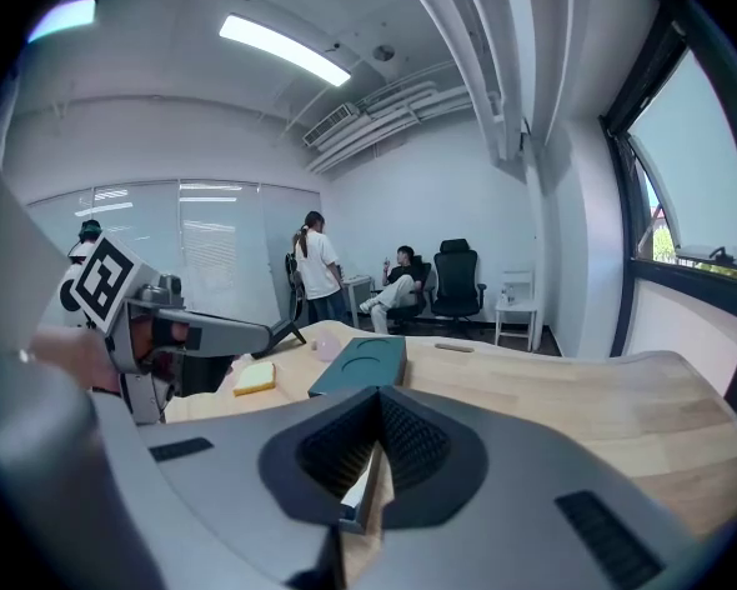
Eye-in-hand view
(1) The yellow sponge at x=255, y=376 further away than pixel x=524, y=314? True or false?
Solution: false
(2) Pixel x=337, y=250 further away than pixel x=461, y=334? True or false?
Solution: true
(3) Pixel x=407, y=273 is how far from the camera (metres)?
Solution: 2.31 meters
(4) Guess how far pixel x=206, y=270 is from the lens. In metres, please.
Solution: 2.02 meters
(5) 5 meters — is pixel x=416, y=159 closer than that to the camera? True or false?
Solution: true
(6) What's the distance from my viewpoint to pixel x=247, y=155 (metres)?
Solution: 2.18 meters
(7) How far apart are the yellow sponge at x=255, y=376 and pixel x=206, y=270 in real space, point to point (metres)?
Solution: 2.42 meters
